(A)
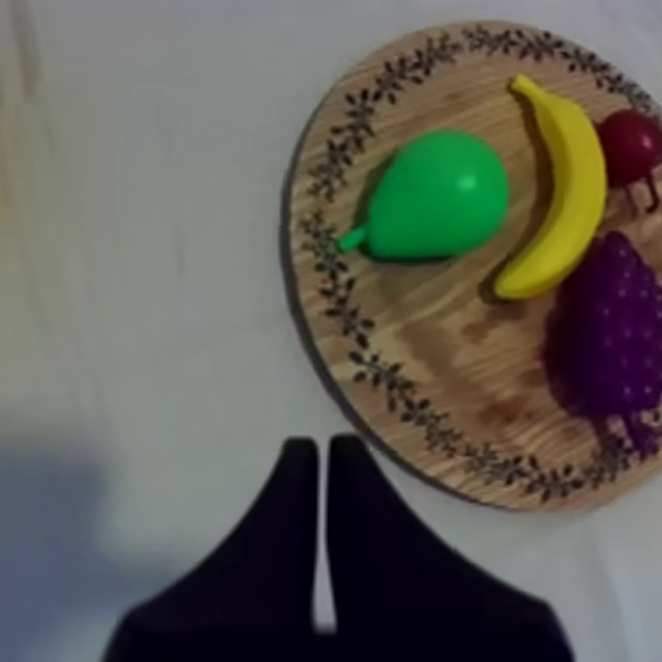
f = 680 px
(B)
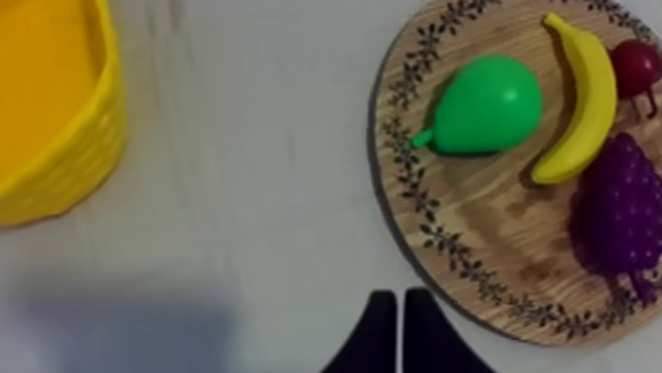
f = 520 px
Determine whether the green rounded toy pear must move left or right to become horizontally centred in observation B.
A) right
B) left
B
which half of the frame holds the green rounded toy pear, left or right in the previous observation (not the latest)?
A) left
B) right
B
